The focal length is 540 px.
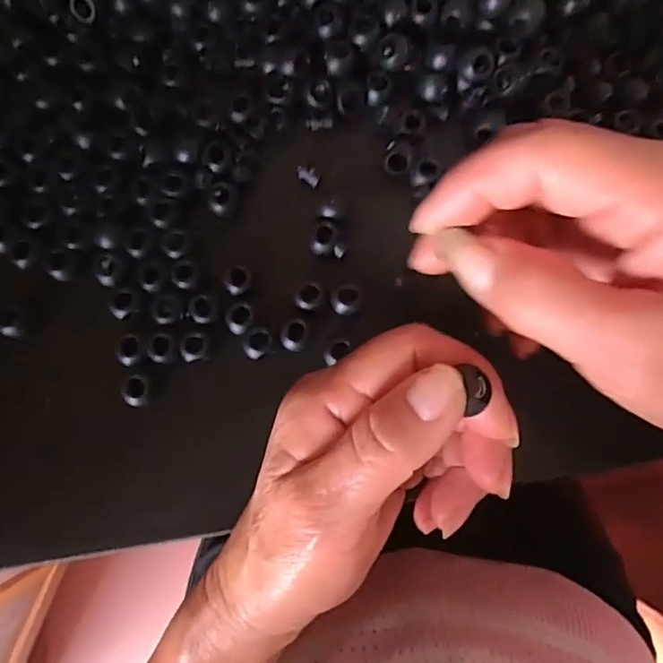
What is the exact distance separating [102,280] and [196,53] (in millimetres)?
113

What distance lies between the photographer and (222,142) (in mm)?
244

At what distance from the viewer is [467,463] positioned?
0.184 metres

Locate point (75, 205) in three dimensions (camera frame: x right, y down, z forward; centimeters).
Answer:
(-11.3, -5.6, 24.1)

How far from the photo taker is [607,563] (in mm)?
420

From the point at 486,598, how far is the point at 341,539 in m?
0.200

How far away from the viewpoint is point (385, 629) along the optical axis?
0.963ft

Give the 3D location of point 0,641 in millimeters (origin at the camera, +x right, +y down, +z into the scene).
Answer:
(-433, 406, 710)

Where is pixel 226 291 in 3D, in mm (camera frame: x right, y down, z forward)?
(-46, -17, 236)

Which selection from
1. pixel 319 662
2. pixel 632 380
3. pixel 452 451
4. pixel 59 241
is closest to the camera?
pixel 632 380

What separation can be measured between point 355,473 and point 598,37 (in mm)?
222

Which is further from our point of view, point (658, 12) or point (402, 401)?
point (658, 12)

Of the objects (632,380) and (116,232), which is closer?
(632,380)

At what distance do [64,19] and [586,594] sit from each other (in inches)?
17.19

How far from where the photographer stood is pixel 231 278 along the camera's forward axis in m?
0.237

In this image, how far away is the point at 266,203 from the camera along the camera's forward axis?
24.5 cm

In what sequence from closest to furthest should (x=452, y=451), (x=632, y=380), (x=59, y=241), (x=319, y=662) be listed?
(x=632, y=380), (x=452, y=451), (x=59, y=241), (x=319, y=662)

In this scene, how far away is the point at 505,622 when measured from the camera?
0.986 feet

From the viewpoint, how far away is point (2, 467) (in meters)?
0.508

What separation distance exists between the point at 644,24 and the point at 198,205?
0.214 m

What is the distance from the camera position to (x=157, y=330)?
23.3 cm

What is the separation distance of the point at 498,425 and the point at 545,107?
0.150m

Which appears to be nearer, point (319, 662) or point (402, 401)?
point (402, 401)
